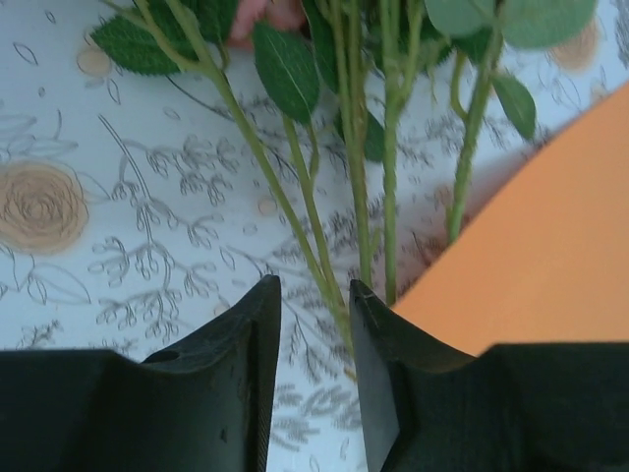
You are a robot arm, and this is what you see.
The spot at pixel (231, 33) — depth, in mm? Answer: 160 mm
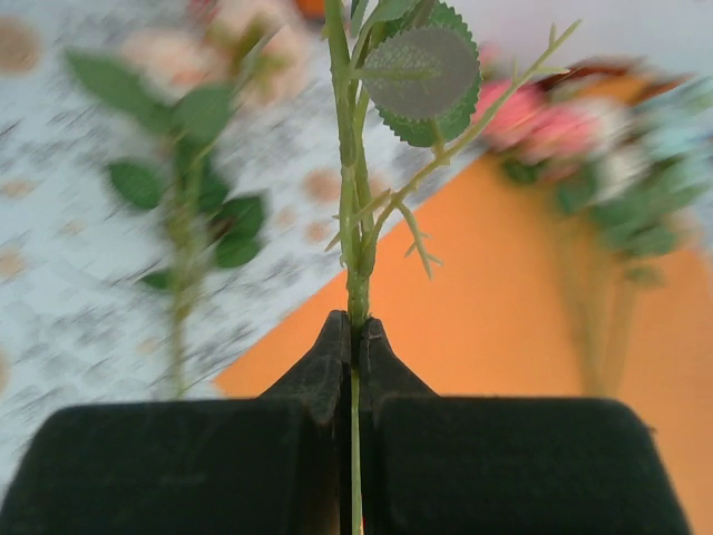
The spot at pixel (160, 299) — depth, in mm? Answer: 295 mm
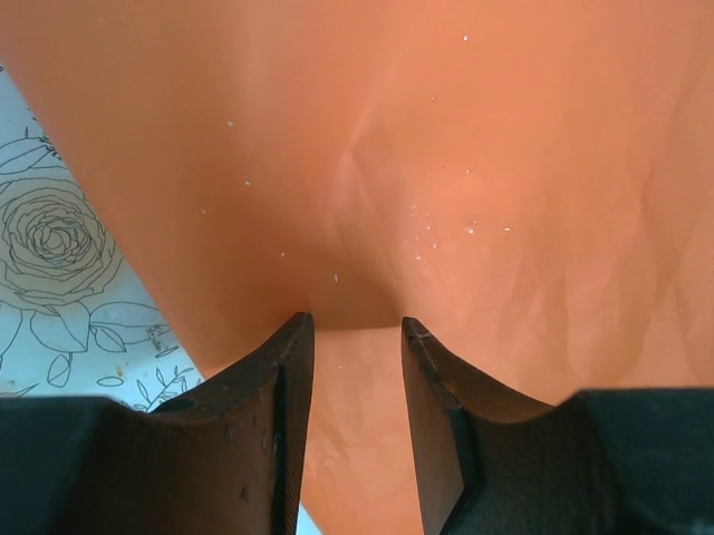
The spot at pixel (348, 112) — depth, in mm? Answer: 128 mm
